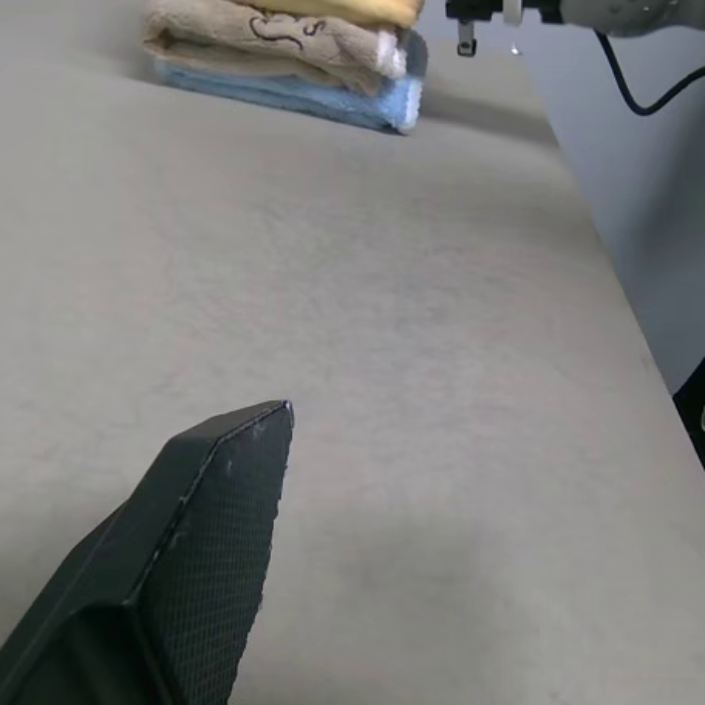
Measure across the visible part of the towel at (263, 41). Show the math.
Physical size ≈ 16.1 cm
Opposite edges: (146, 25), (406, 62)
Size in the image = √((406 - 146)² + (62 - 25)²) = 263 px
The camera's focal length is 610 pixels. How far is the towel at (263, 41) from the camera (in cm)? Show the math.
Depth = focal length · physical size / size in the image = 610 · 16.1 / 263 = 37.3 cm
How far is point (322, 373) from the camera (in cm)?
21.5
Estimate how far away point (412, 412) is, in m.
0.211
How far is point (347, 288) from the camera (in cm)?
25.9
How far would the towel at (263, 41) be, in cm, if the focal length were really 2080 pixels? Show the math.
Depth = focal length · physical size / size in the image = 2080 · 16.1 / 263 = 127.3 cm
